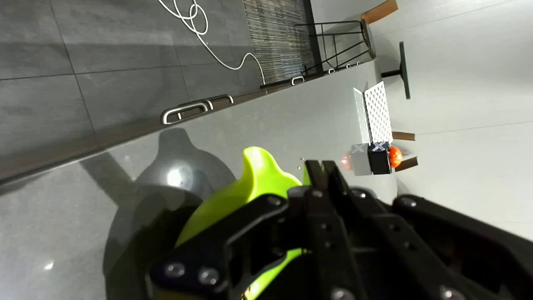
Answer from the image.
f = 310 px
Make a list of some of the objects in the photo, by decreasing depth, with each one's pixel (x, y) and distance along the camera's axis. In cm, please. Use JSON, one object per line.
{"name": "black metal stool", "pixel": [365, 31], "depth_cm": 307.2}
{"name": "gray woven rug", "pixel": [282, 49], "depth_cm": 288.7}
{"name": "white perforated basket", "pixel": [375, 98], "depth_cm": 133.7}
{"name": "orange ball", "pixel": [395, 155], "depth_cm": 123.8}
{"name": "black box", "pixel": [378, 155], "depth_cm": 122.0}

